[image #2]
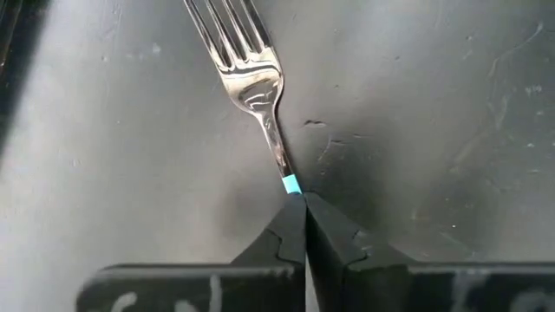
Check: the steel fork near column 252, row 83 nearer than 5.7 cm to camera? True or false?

False.

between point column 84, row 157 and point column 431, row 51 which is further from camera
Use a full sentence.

Of the two, point column 84, row 157 and point column 431, row 51, the farther is point column 84, row 157.

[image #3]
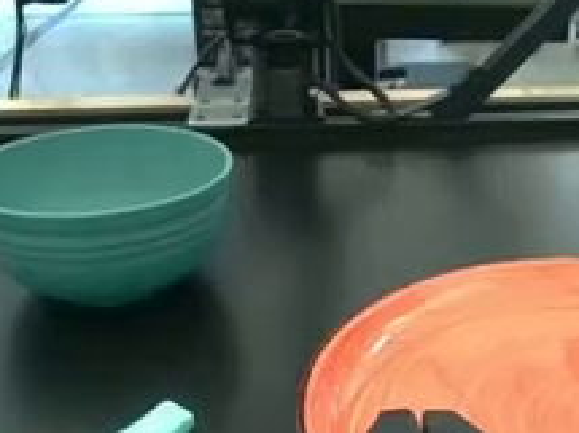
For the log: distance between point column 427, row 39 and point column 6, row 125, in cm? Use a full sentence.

The straight-line distance between point column 427, row 39 and point column 6, row 125 is 49.8 cm.

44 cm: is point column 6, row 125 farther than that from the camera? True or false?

True.

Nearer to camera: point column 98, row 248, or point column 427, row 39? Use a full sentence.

Comparing point column 98, row 248 with point column 427, row 39, the nearer to the camera is point column 98, row 248.

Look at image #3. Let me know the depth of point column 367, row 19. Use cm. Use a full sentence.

The z-distance from the camera to point column 367, row 19 is 105.0 cm.

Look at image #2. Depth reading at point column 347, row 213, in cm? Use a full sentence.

The distance from the camera to point column 347, row 213 is 9.7 cm.

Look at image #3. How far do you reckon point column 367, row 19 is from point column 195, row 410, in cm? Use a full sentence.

From point column 367, row 19 to point column 195, row 410 it is 73.9 cm.

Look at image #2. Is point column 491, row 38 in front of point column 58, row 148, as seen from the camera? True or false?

True.

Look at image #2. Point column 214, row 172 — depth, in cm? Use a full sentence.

The distance between the lens and point column 214, row 172 is 9.5 cm.

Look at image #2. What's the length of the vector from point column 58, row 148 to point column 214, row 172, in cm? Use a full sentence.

Taking depth into account, point column 58, row 148 and point column 214, row 172 are 6.8 cm apart.

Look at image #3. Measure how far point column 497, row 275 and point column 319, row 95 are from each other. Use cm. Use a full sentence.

As the crow flies, point column 497, row 275 to point column 319, row 95 is 36.0 cm.

